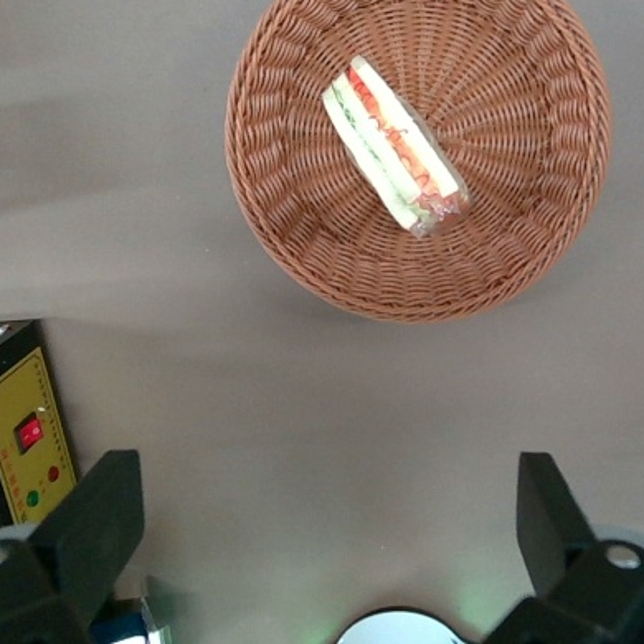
### Under 20cm from my fingertips to the basket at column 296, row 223?
No

